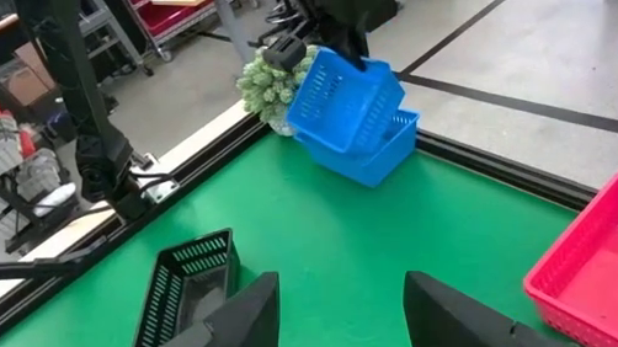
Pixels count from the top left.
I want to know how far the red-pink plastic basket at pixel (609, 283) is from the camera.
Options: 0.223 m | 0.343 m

0.343 m

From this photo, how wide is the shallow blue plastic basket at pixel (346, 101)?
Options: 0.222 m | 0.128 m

0.128 m

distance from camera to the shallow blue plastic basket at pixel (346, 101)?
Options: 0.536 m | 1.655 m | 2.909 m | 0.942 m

0.536 m

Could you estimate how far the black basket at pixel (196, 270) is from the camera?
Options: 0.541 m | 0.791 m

0.541 m

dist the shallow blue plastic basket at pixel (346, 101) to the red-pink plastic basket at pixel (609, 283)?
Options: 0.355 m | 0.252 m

0.355 m

